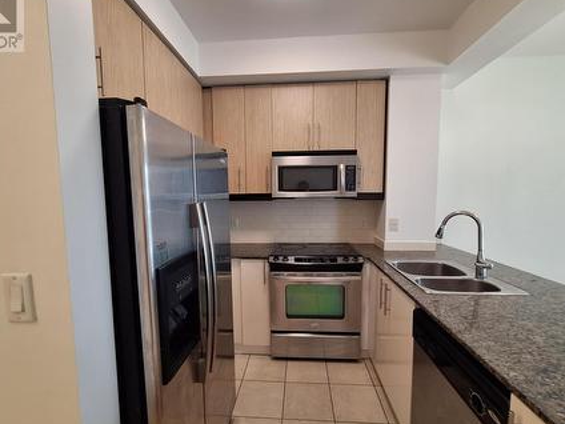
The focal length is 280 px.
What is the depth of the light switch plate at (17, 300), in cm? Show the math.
Edges: (16, 273), (22, 322)
Physical size ≈ 12.9 cm
Size in pixels = √((22 - 16)² + (322 - 273)²) = 49 px
Depth = focal length × physical size / size in pixels = 280 × 12.9 / 49 = 73.7 cm
